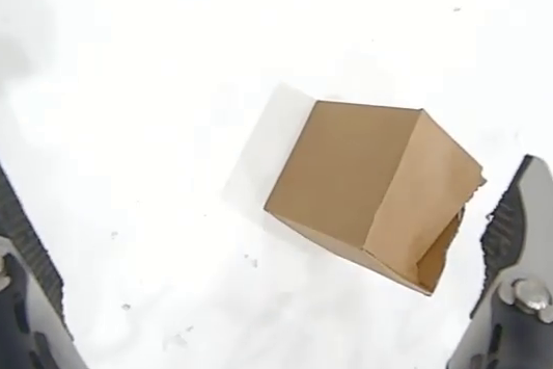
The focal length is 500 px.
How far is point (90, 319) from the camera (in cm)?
24.6
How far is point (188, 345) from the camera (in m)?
0.284
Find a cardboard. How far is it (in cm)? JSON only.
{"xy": [376, 184], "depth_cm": 25.0}
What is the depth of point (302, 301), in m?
0.334
